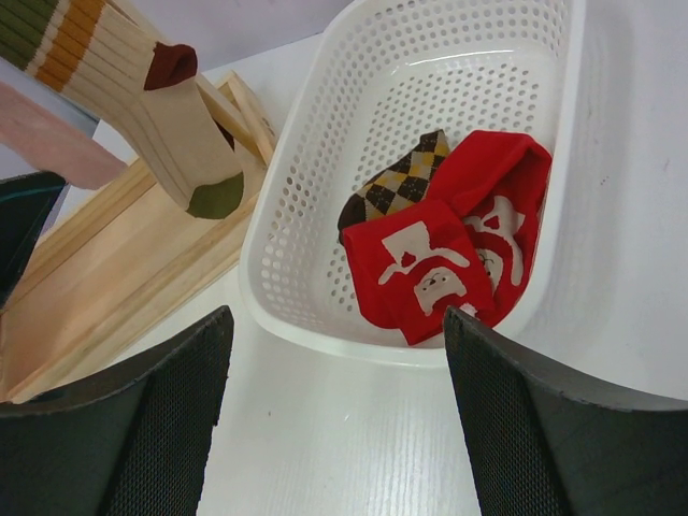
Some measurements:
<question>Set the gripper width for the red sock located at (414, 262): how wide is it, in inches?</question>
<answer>4.2 inches</answer>
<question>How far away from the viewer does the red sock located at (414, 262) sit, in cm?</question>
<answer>31.3 centimetres</answer>
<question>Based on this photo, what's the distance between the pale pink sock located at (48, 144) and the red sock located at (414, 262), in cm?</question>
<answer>25.3 centimetres</answer>
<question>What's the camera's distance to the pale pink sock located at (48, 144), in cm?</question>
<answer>25.8 centimetres</answer>
